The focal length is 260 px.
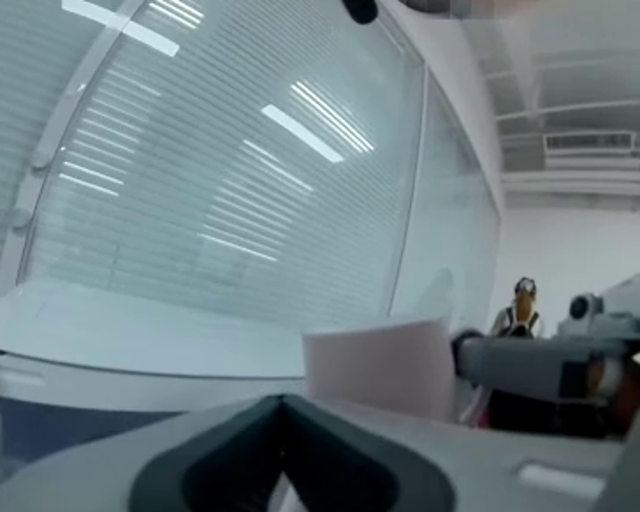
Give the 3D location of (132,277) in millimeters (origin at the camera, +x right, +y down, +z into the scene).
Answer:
(-388, 43, 464)

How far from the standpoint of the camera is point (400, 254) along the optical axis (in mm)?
1189

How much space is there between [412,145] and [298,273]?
0.93 m

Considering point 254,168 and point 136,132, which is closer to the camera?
point 136,132

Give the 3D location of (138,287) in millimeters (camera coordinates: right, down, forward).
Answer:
(-382, 66, 473)

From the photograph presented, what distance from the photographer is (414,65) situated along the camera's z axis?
1.32m

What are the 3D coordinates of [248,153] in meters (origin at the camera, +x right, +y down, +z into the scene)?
(-0.178, -0.270, 0.652)

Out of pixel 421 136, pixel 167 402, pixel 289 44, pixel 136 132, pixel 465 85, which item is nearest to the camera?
pixel 167 402

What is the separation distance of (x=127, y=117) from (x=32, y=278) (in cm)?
38.4

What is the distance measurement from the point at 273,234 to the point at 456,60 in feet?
7.33

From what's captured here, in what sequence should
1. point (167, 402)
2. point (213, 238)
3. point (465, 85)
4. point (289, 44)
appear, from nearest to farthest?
1. point (167, 402)
2. point (213, 238)
3. point (289, 44)
4. point (465, 85)

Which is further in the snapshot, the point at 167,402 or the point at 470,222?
the point at 470,222

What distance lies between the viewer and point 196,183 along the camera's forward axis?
556 mm

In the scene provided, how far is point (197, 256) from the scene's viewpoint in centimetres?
56.9

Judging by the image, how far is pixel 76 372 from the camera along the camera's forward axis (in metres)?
0.13

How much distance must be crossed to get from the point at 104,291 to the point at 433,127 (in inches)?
67.75

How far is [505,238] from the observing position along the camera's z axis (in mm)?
3050

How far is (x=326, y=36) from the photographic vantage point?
33.20 inches

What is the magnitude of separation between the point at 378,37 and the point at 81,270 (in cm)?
149.0

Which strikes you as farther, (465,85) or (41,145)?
(465,85)

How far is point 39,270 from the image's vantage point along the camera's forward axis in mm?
324

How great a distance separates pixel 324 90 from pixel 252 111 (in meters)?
0.33

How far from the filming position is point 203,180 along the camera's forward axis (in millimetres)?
567
